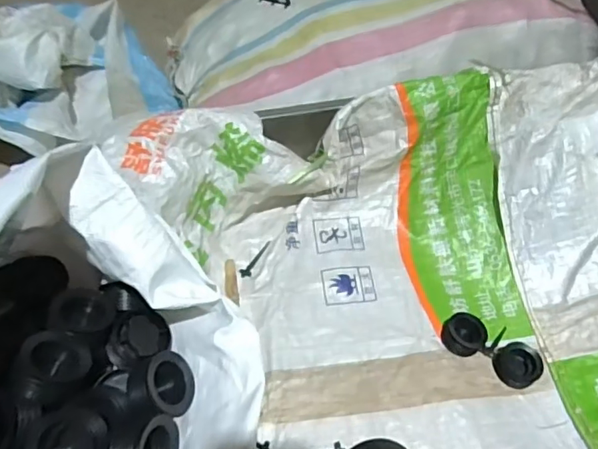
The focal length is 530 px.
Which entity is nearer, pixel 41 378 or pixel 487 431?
pixel 41 378

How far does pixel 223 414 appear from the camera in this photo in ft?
1.579

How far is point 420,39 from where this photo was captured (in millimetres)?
1005

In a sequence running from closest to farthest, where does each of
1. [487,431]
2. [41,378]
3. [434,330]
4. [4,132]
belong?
[41,378], [487,431], [434,330], [4,132]

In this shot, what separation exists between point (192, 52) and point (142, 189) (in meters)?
0.463

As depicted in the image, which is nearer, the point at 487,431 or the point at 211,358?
the point at 211,358

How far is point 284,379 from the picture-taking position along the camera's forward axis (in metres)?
0.740

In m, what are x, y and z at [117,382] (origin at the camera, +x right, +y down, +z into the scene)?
(-0.177, 0.153, 0.521)

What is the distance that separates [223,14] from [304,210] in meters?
0.486

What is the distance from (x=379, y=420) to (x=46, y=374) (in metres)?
0.421

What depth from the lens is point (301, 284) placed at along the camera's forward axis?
0.834 metres

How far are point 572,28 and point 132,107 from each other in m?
0.917

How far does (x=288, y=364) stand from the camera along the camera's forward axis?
0.760 m

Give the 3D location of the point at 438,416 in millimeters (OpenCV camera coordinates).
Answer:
(188, 258, 710)

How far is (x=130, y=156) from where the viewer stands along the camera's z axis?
78.6 centimetres

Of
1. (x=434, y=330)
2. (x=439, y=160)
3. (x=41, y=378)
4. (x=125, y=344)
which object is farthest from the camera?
(x=439, y=160)

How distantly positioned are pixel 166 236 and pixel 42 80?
0.750 meters

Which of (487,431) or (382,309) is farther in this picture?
(382,309)

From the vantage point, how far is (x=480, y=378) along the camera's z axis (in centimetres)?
74.7

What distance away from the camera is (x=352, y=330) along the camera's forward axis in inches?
30.80

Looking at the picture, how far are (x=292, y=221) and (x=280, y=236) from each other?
0.106 feet

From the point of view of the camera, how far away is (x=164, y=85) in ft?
3.956

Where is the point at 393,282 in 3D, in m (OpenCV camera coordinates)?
(0.150, 0.092, 0.838)
